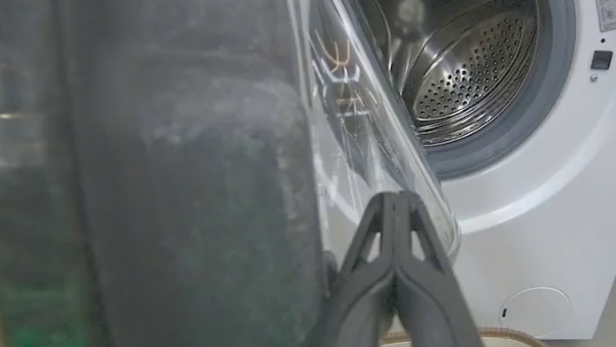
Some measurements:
Prompt: Less than 80 cm from the camera: is that where the spot at pixel (x=604, y=87) is? Answer yes or no.
Response: Yes.

Prompt: When you look at this photo, can you tell me which of the two, the spot at pixel (x=581, y=176) or the spot at pixel (x=432, y=89), is positioned farther away from the camera that took it?
Response: The spot at pixel (x=432, y=89).

Prompt: Is the spot at pixel (x=611, y=254) nearer to the camera than the spot at pixel (x=574, y=17), or the other way round?
Response: The spot at pixel (x=574, y=17).

Prompt: Report the depth value at the spot at pixel (x=509, y=158).
Response: 52.4 cm.

